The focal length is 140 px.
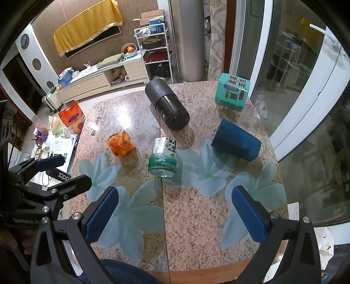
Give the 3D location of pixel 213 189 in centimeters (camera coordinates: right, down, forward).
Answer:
(8.8, 9.6, 29.9)

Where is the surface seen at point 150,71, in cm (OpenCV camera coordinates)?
(-32.7, -100.5, 153.3)

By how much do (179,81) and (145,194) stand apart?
5.259 feet

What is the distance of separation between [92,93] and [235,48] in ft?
6.768

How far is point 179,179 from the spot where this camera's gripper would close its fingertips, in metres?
0.194

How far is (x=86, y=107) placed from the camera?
5.335ft

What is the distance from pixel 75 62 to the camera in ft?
4.627

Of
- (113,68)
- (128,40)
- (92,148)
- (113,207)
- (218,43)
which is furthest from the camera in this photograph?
(113,68)

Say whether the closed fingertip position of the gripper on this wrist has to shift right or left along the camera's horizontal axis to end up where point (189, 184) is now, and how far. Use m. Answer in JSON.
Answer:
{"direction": "right", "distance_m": 0.031}

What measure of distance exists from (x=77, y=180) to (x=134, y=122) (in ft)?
1.077

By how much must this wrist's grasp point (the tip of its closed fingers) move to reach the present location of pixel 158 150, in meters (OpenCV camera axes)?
(-0.038, -0.033, 0.162)

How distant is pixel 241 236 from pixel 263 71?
1.063 meters

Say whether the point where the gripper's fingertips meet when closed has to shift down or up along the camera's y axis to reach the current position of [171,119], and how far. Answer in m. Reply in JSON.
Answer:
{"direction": "up", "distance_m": 0.108}

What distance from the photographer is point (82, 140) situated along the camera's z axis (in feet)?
1.354

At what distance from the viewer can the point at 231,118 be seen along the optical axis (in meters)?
0.382

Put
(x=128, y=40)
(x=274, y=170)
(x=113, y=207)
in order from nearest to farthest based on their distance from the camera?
(x=113, y=207), (x=274, y=170), (x=128, y=40)

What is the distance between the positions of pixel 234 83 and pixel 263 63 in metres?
0.714

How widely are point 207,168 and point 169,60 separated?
1.424m

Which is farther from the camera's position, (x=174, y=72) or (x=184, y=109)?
(x=174, y=72)

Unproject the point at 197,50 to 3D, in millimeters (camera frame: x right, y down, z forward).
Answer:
(241, -1087, 1190)

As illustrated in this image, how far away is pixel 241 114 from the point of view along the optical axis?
0.385 metres

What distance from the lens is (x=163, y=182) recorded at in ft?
1.050

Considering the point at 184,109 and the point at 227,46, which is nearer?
the point at 184,109

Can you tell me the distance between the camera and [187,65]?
4.474ft

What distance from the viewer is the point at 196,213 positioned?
27.8 cm

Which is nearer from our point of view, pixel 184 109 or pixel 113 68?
pixel 184 109

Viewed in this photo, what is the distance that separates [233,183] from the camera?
0.977 ft
